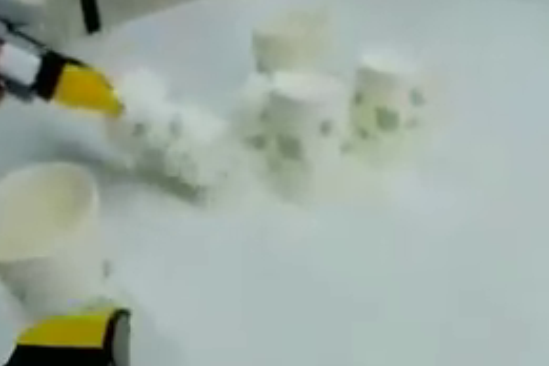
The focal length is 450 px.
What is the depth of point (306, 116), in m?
0.291
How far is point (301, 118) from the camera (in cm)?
29.2
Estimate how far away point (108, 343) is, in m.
0.082
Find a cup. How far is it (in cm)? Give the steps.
Position in the image: (308, 104)
Endpoints: (266, 134), (343, 134)
Apparent size = 343 - 266 = 77 px
True size ~ 5.4 cm
Depth = focal length * true size / apparent size = 450 * 5.4 / 77 = 31.6 cm
